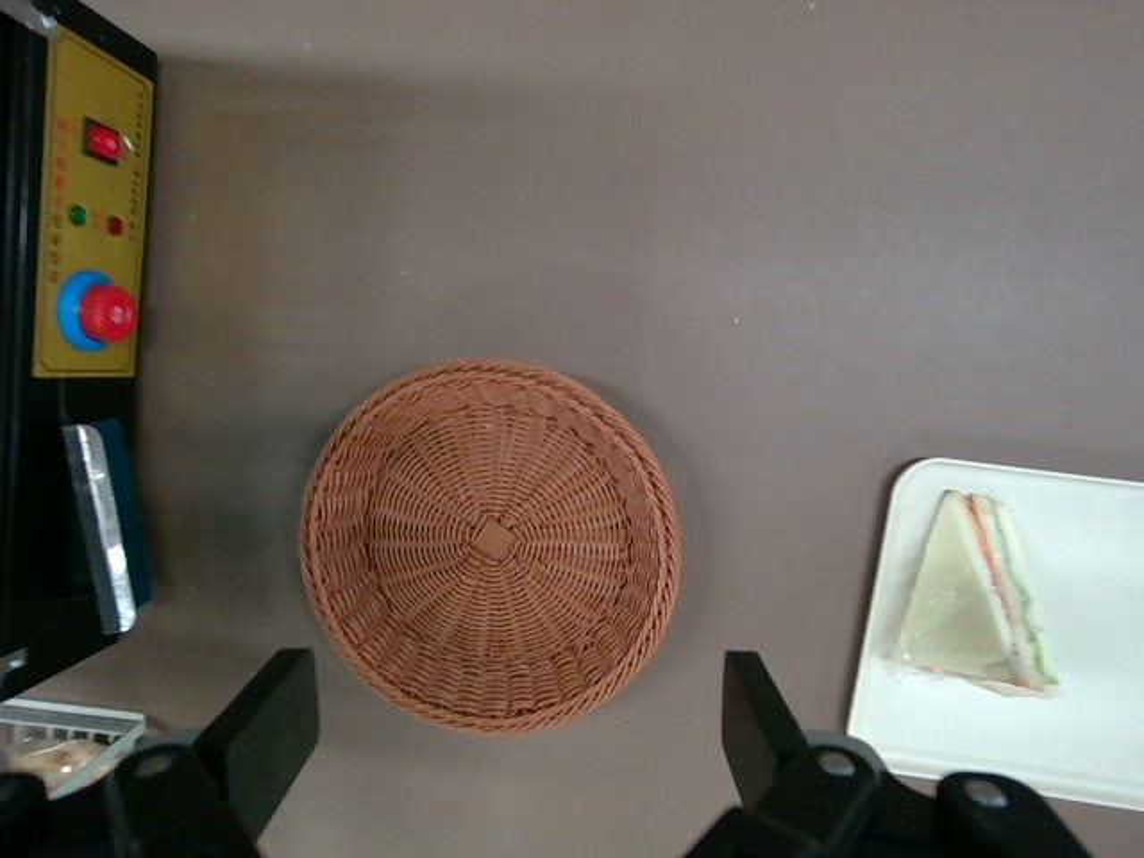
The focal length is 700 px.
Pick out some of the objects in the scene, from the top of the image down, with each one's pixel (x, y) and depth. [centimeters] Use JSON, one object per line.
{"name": "white rectangular plate", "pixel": [1082, 537], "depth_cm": 54.0}
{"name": "round wicker basket", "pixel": [487, 546], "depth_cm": 56.3}
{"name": "wrapped sandwich", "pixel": [971, 612], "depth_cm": 49.5}
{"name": "white plastic basket", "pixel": [47, 712], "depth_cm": 62.5}

